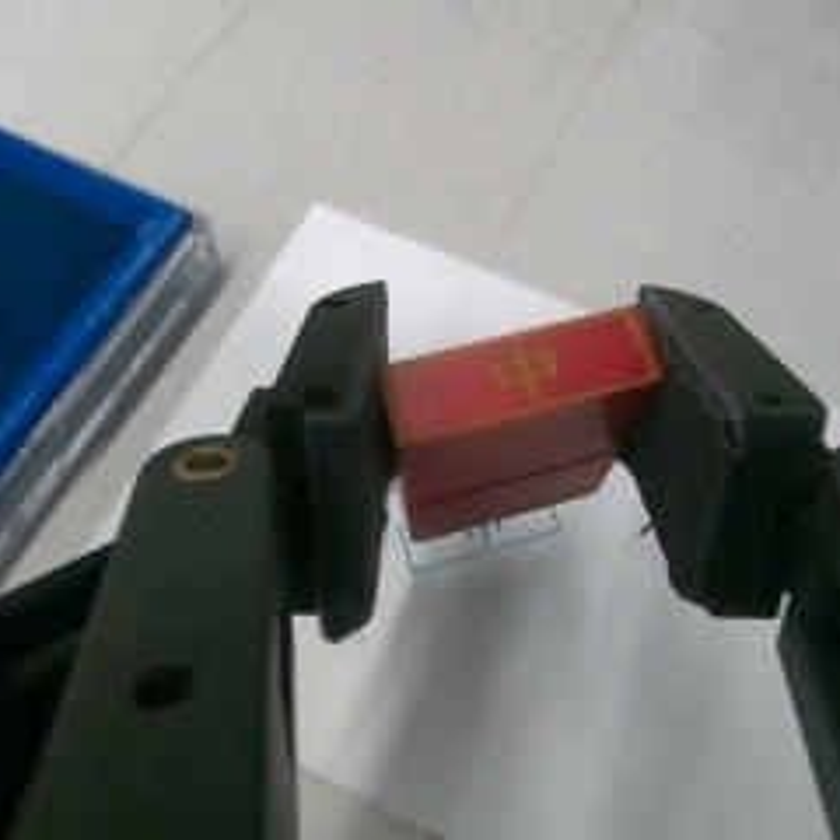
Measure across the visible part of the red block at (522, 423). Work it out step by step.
Physical span: about 3.4 cm
Edge pixels: (399, 453), (657, 391)
Span in the image = sqrt((657 - 399)^2 + (453 - 391)^2) = 265 px
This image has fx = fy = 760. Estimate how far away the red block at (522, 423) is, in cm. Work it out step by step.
Distance from the camera = focal length * physical span / span in the image = 760 * 3.4 / 265 = 9.8 cm
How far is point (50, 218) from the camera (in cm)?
15.5
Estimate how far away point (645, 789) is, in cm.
13.0
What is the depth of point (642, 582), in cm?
14.5
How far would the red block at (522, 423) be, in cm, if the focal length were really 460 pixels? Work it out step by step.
Distance from the camera = focal length * physical span / span in the image = 460 * 3.4 / 265 = 5.9 cm
